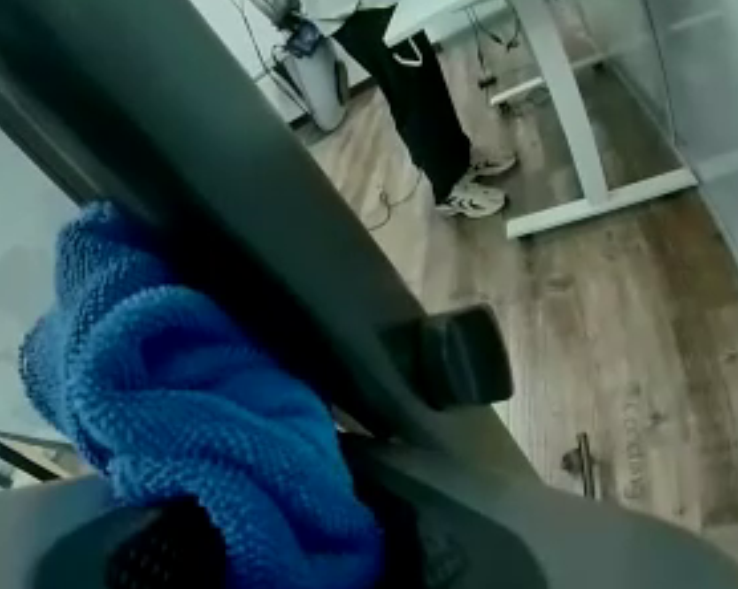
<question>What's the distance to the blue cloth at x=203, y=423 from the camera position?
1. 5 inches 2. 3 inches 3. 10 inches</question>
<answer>2</answer>
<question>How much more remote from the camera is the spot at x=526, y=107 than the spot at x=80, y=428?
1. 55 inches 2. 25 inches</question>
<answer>1</answer>
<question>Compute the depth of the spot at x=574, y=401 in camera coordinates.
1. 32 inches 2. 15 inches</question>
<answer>1</answer>
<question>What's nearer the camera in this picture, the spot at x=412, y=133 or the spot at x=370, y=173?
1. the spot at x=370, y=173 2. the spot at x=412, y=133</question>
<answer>2</answer>
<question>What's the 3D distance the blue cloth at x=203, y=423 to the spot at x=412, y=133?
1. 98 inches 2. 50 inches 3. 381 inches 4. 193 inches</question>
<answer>2</answer>
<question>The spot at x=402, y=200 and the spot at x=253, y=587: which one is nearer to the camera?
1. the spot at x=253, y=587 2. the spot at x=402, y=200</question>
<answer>1</answer>
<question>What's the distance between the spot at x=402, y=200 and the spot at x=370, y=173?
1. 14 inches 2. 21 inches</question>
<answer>1</answer>
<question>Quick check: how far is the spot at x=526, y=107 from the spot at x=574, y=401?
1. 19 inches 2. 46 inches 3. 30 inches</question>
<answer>2</answer>
